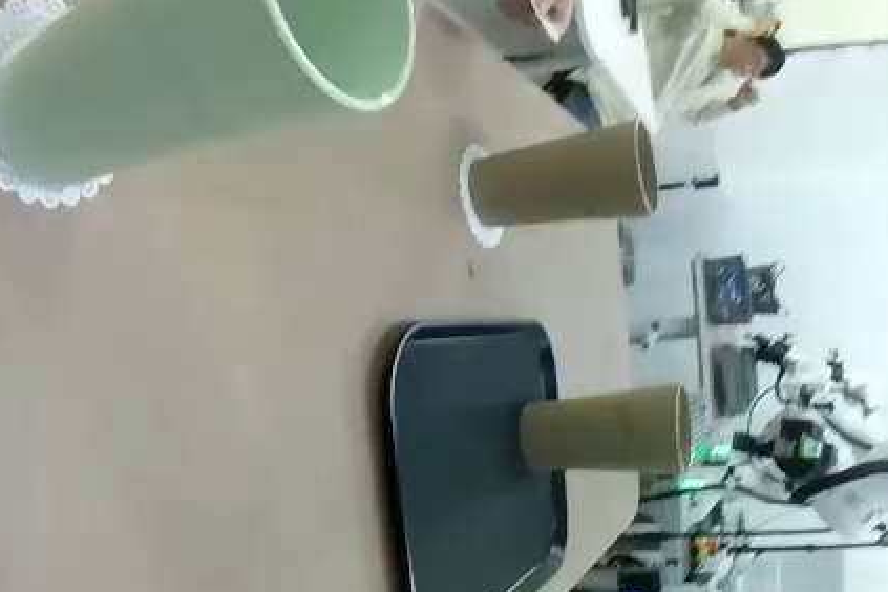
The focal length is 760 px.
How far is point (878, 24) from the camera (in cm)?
377.7
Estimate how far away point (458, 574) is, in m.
0.60
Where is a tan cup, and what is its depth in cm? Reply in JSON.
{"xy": [597, 173], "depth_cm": 63.4}
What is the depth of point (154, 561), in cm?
32.0
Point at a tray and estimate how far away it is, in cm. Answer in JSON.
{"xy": [481, 519], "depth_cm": 64.8}
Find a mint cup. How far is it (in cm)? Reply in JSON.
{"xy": [271, 15], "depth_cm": 17.4}
